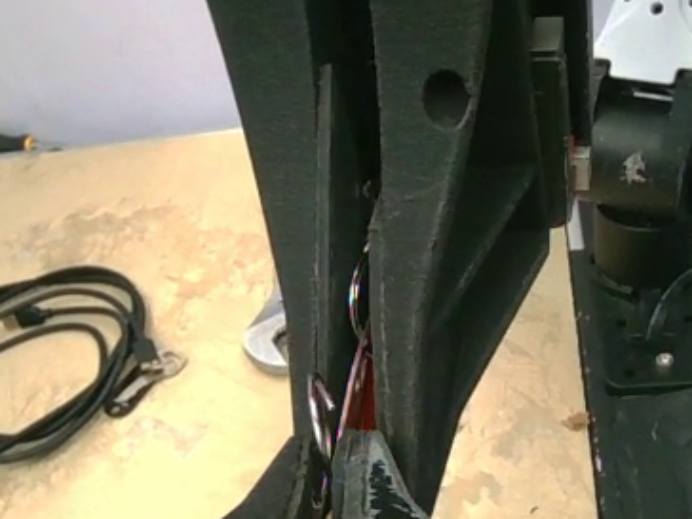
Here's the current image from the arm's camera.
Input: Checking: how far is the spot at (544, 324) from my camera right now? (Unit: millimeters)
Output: 528 mm
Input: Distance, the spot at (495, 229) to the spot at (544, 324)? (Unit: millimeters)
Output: 384 mm
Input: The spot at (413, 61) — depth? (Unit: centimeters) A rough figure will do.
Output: 13 cm
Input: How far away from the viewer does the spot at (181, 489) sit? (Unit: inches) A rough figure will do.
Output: 19 in
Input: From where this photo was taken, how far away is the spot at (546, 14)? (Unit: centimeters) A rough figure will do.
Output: 16 cm
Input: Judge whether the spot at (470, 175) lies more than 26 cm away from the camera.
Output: no
